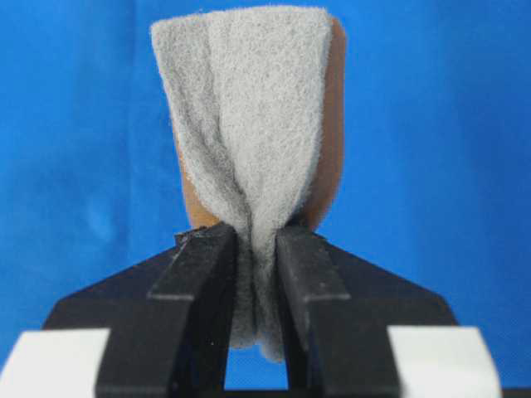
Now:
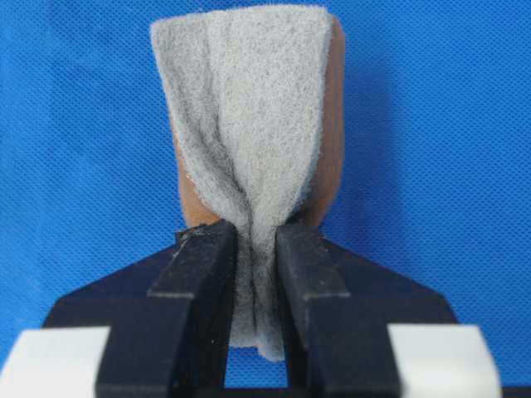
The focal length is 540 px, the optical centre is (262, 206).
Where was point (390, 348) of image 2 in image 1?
on the gripper
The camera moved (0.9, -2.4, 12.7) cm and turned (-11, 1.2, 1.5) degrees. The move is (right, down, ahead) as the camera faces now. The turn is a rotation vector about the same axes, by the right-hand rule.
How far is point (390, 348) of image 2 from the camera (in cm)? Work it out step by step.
Same point in image 1: it moves with the camera, so can't triangulate
Depth by eye ≈ 7.3 cm
